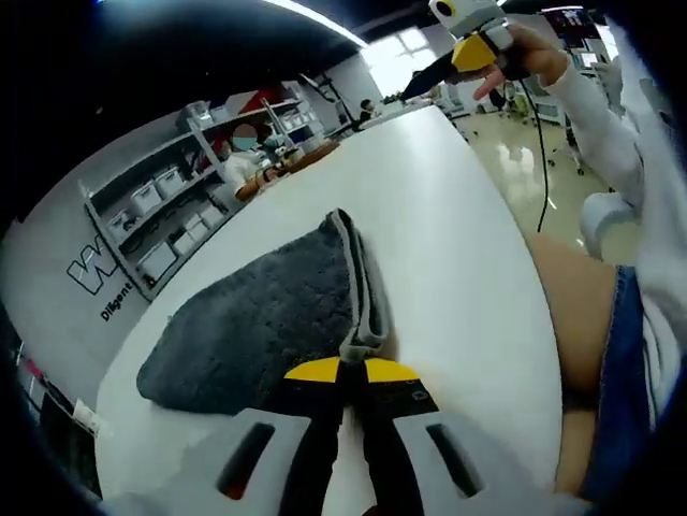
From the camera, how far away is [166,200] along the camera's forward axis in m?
1.60

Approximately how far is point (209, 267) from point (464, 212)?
23.93 inches

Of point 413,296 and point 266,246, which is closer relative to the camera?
point 413,296

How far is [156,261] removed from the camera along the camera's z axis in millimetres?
1664

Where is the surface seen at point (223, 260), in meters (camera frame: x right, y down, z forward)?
(-0.308, 0.009, 0.508)

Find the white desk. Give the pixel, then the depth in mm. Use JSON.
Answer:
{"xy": [451, 247], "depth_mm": 171}

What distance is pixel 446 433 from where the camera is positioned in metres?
0.05

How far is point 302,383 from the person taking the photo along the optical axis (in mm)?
79

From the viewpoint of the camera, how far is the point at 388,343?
134 mm

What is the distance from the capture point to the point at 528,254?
12.3 centimetres

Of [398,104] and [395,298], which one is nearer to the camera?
[395,298]

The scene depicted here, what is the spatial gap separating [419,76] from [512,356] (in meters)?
0.31

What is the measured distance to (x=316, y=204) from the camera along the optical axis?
1.517 feet

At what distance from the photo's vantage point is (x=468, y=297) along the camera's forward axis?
128 millimetres

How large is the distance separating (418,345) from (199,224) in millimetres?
2739

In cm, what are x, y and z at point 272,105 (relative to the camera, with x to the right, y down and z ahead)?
(-127.7, -256.4, 308.0)

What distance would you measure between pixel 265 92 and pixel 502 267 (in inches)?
214.40

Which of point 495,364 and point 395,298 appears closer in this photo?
point 495,364
